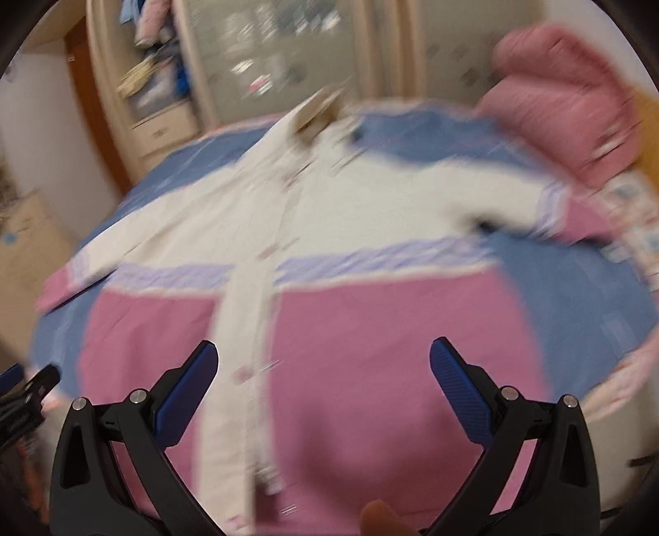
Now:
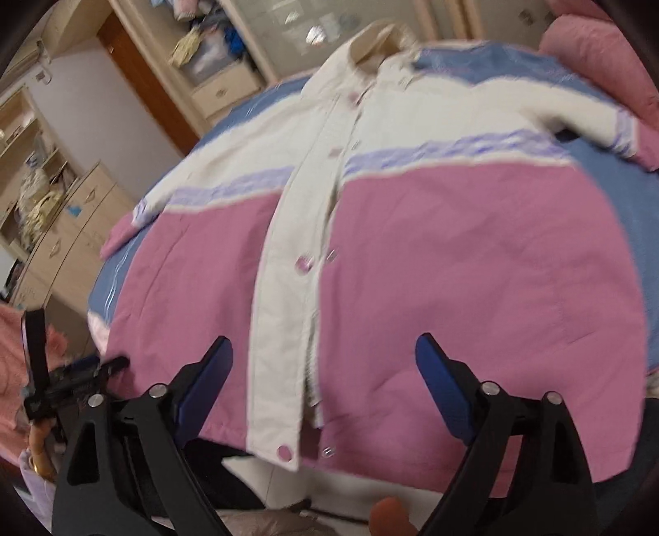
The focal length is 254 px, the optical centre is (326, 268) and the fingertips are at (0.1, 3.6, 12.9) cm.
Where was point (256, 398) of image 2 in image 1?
[206, 480]
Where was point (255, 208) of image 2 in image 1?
[195, 310]
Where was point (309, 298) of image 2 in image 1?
[249, 405]
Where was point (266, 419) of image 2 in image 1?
[217, 495]
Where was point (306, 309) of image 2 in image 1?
[248, 413]
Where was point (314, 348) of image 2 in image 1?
[258, 441]
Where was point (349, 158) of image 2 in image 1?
[283, 261]
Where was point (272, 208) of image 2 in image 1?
[210, 313]
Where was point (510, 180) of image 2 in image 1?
[425, 295]
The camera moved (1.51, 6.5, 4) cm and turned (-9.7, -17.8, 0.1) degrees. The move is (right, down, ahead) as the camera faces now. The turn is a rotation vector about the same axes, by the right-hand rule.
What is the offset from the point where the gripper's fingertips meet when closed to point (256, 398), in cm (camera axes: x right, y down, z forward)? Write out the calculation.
Match in image 1: (206, 480)
Lens distortion: too large to triangulate
Depth ≈ 16.0 cm
Right of the camera ≈ -5.0 cm
Down from the camera ≈ 9.3 cm
From the fingertips = (right, down, depth) - fingertips = (-5.0, 9.3, 16.0) - (0.1, 3.6, 12.9) = (-5.1, 5.7, 3.1) cm
Between the fingers? no
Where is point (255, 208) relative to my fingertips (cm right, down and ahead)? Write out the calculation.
Match in image 1: (195, 310)
Lens distortion: too large to triangulate
Depth ≈ 26.9 cm
Right of the camera ≈ -7.9 cm
Down from the camera ≈ -6.7 cm
From the fingertips = (right, down, depth) - fingertips = (-7.9, -6.7, 26.9) - (0.1, 3.6, 12.9) = (-8.0, -10.3, 14.0) cm
Between the fingers? no
